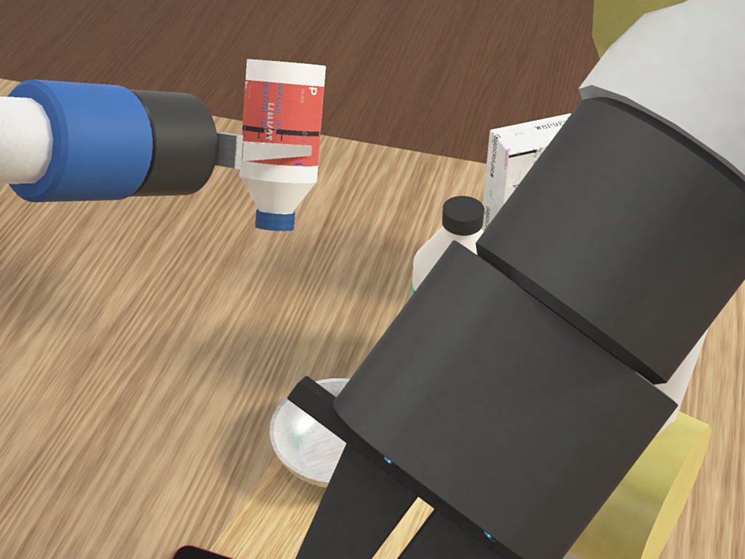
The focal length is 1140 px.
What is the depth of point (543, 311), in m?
0.305
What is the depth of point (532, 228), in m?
0.307
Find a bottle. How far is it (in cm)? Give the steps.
Pixel: (281, 120)
Endpoints: (274, 230), (286, 62)
Size in the image = √((286 - 274)² + (230 - 62)²) = 168 px
Actual size ≈ 12.5 cm
Distance = focal length × actual size / size in the image = 1140 × 12.5 / 168 = 84.8 cm
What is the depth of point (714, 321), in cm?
99.0
